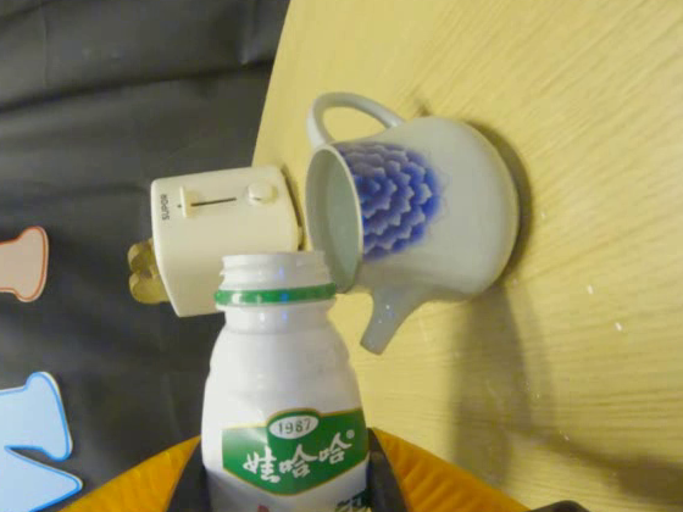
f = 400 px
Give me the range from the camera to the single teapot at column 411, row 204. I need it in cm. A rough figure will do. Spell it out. Thirteen centimetres.
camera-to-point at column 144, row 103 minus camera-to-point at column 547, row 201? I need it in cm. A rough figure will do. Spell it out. Fifty-six centimetres.
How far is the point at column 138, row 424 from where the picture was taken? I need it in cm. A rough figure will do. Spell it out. Forty-nine centimetres.
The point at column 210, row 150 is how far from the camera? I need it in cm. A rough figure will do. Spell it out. Seventy-six centimetres.
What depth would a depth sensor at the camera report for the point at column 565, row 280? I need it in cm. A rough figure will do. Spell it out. Thirteen centimetres.
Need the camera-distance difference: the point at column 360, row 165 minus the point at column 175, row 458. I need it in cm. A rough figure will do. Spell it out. Three centimetres.
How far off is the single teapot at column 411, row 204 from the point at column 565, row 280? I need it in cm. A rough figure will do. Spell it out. Seven centimetres.
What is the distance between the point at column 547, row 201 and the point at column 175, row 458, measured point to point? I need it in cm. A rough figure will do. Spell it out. Seventeen centimetres.
